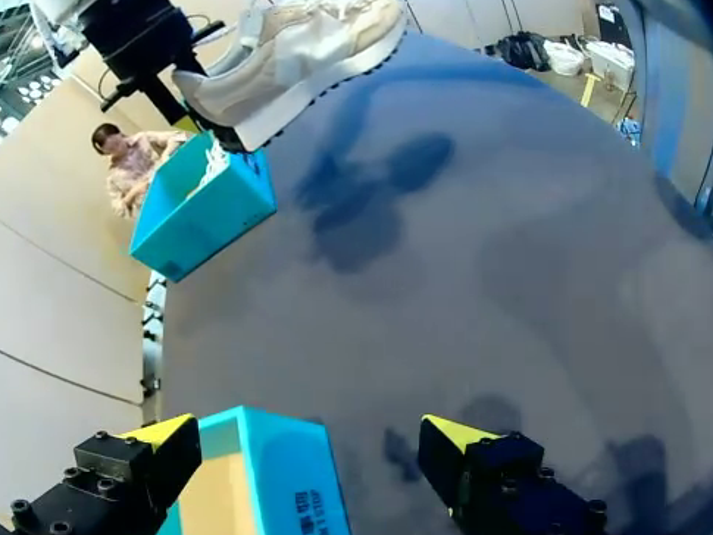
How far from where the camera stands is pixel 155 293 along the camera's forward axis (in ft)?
6.777

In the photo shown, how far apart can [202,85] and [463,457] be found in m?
0.326

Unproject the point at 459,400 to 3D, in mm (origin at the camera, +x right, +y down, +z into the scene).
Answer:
(112, 135, 293)

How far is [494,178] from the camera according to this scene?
418 millimetres

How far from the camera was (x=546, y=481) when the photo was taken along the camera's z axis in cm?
5.2

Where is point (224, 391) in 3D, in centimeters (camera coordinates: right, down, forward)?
(-20.0, 18.9, 41.8)

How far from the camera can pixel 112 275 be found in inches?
68.74

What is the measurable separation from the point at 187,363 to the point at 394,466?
1.337 ft

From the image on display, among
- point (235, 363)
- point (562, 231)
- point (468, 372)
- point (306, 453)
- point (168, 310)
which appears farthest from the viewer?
point (168, 310)

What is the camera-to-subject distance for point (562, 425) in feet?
0.762

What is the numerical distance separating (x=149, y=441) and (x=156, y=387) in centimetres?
203.7

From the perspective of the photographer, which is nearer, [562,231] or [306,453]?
[306,453]

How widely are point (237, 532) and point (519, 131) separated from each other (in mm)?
746

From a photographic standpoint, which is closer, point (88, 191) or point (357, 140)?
point (357, 140)

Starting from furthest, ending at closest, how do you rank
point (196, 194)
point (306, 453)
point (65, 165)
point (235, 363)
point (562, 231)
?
point (65, 165) > point (196, 194) > point (235, 363) > point (562, 231) > point (306, 453)

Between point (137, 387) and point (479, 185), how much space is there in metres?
2.066

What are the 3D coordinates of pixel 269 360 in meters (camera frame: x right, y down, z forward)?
(-0.122, 0.132, 0.414)

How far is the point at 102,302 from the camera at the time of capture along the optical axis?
1.548 m

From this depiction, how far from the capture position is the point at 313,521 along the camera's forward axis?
21.5 cm

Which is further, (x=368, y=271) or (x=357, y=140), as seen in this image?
(x=357, y=140)

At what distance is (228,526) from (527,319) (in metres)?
0.462

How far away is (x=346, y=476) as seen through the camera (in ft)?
0.950

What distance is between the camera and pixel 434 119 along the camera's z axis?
1.779 ft
